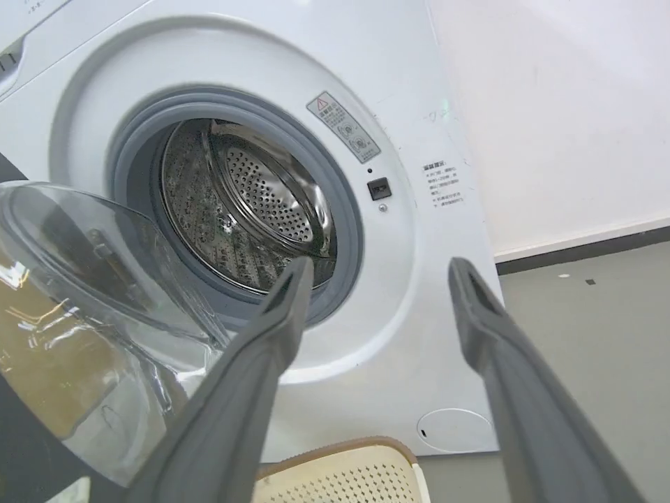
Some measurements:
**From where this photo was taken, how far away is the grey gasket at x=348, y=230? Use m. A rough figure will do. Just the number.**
0.40

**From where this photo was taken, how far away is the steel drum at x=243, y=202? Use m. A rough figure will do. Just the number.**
0.85

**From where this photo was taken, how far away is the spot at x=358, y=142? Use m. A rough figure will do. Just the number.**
0.35

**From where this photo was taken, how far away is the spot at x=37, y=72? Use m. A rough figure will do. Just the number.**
0.39

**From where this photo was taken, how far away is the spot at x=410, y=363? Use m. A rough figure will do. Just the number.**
0.46

